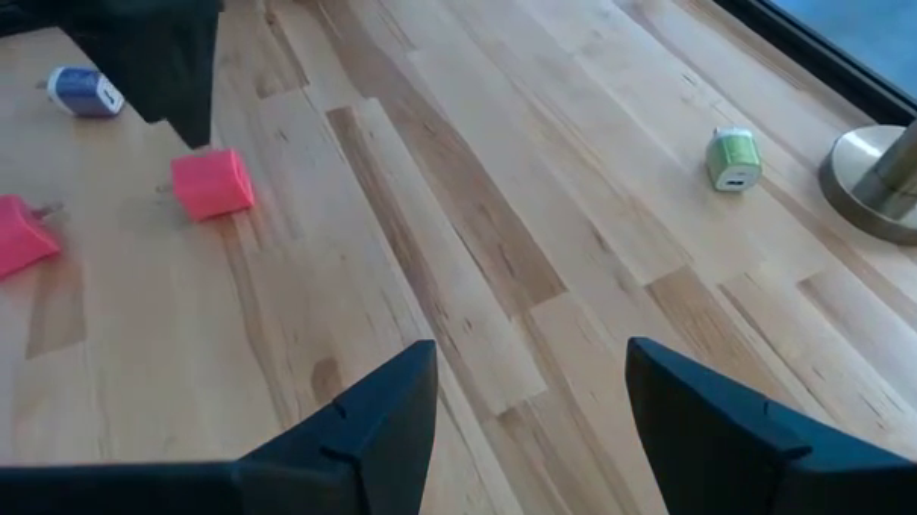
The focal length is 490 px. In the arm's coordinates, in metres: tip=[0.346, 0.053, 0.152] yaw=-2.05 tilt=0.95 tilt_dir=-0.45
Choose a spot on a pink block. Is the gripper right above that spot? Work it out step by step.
Pink block: pixel (209, 179)
Where the gripper would land: (527, 490)
Gap right in the image ≈ -0.201 m
Gap up in the image ≈ 0.179 m
Image right, in the arm's axes = (cos(yaw), sin(yaw)) = (cos(-2.05), sin(-2.05)) = (-0.461, -0.887)
Image up, in the arm's axes = (-sin(yaw), cos(yaw)) = (0.887, -0.461)
Move = gap right * image right + gap up * image up = -0.201 * (-0.461, -0.887) + 0.179 * (0.887, -0.461) = (0.251, 0.096) m
Goal = tip + move = (0.346, 0.053) + (0.251, 0.096) = (0.597, 0.149) m
Distance to move = sqrt(0.251^2 + 0.096^2) = 0.269 m
Lined up (within 0.02 m)? 0.269 >= 0.02, so no
